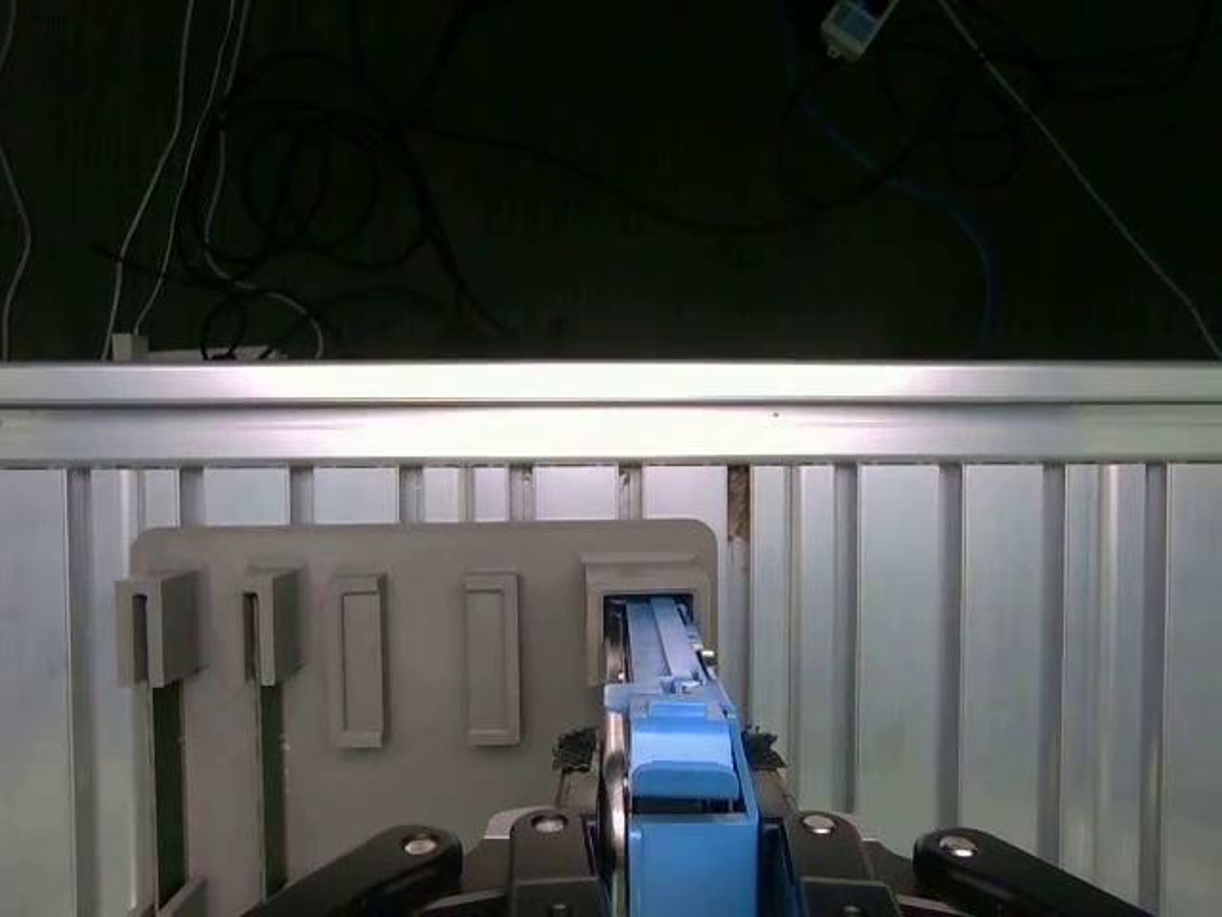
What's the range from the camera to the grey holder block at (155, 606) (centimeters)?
Around 24.1 cm
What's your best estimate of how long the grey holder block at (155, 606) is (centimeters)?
Around 3.6 cm
